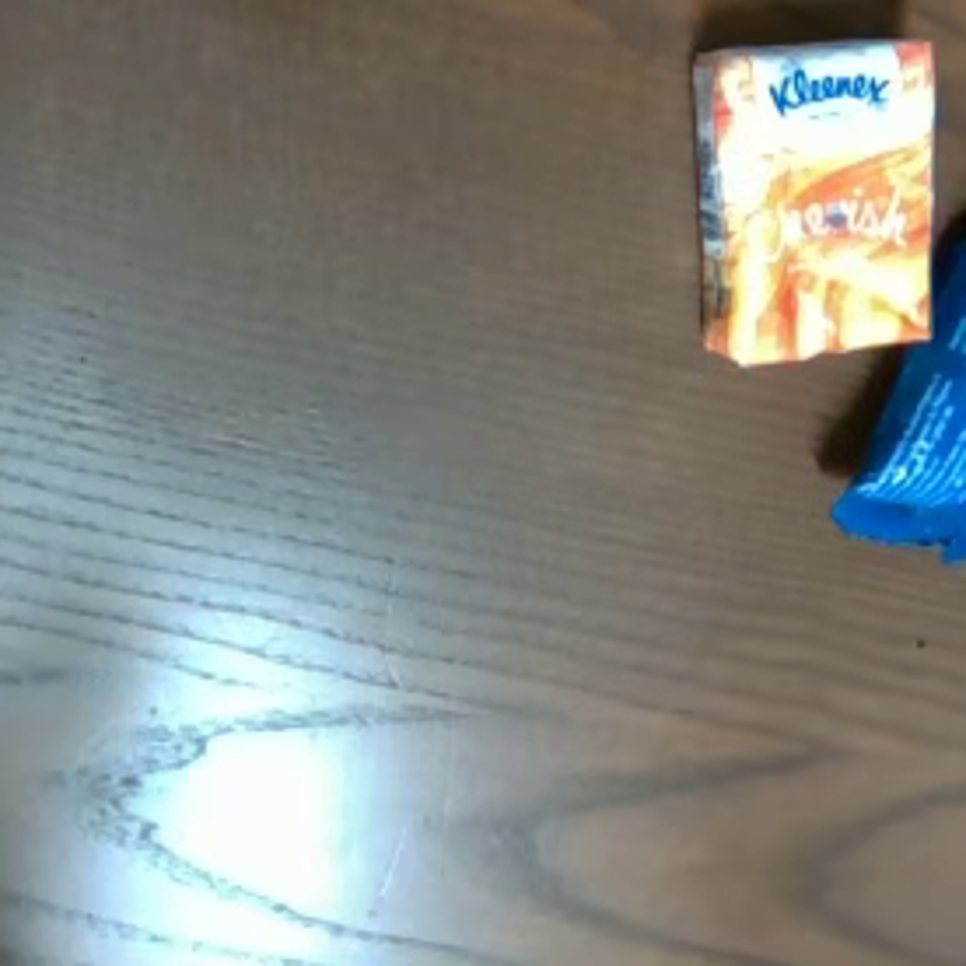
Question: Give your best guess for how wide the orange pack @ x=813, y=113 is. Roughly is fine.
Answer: Roughly 5 centimeters.

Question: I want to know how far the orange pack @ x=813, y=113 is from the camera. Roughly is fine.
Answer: 26 centimeters from the camera.

